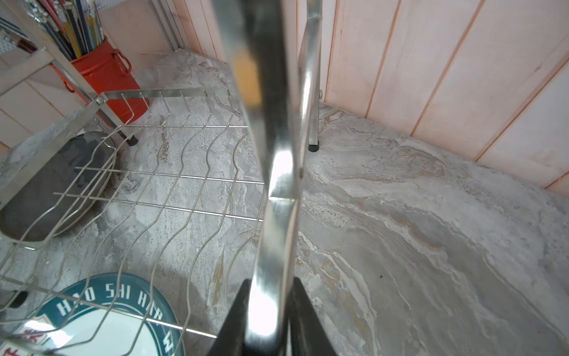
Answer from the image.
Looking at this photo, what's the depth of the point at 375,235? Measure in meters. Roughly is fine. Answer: 0.22 metres.
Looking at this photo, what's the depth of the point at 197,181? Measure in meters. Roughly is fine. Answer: 0.28 metres.
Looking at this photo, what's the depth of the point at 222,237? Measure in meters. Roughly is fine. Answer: 0.23 metres.
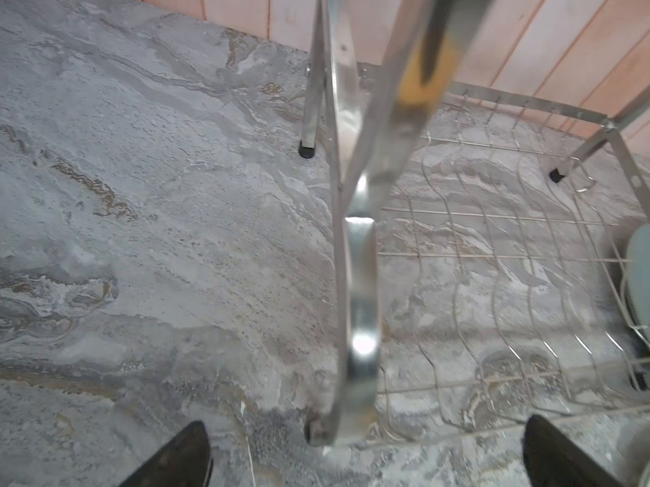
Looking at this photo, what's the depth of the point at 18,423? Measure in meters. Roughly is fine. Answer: 0.20 metres.
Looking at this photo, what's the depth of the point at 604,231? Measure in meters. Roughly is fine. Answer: 0.34 metres.
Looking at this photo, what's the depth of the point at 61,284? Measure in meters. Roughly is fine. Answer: 0.23 metres.
